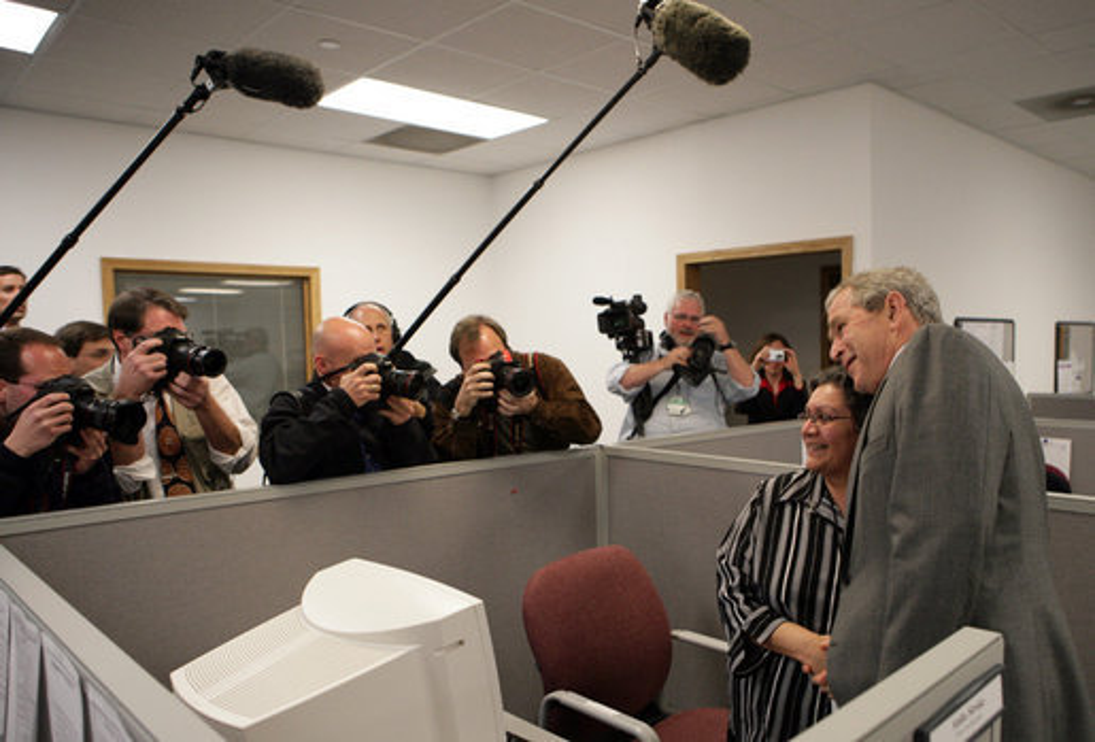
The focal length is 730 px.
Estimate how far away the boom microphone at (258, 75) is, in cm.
119.7
